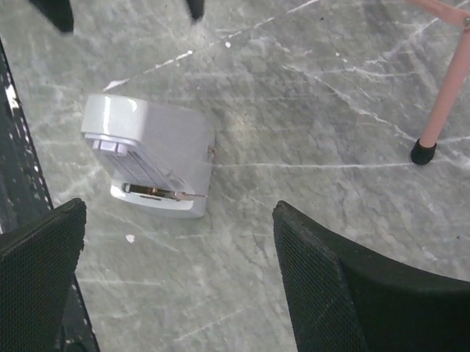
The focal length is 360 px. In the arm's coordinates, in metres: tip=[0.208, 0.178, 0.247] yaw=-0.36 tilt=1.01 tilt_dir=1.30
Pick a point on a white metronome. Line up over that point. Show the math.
White metronome: at (149, 138)
Spot straight below the gripper: (216, 210)
Gap right in the image ≈ -0.028 m
Gap up in the image ≈ 0.042 m
Image right, in the arm's axes = (cos(yaw), sin(yaw)) = (cos(-0.36), sin(-0.36)) = (0.936, -0.352)
Image up, in the arm's axes = (-sin(yaw), cos(yaw)) = (0.352, 0.936)
Move = gap right × image right + gap up × image up = -0.028 × (0.936, -0.352) + 0.042 × (0.352, 0.936) = (-0.011, 0.049) m
Goal = tip + move = (0.208, 0.178) + (-0.011, 0.049) = (0.197, 0.227) m
Distance to move = √((-0.011)² + 0.049²) = 0.050 m
Lined up before moving (within 0.02 m)? 0.050 ≥ 0.02, so no
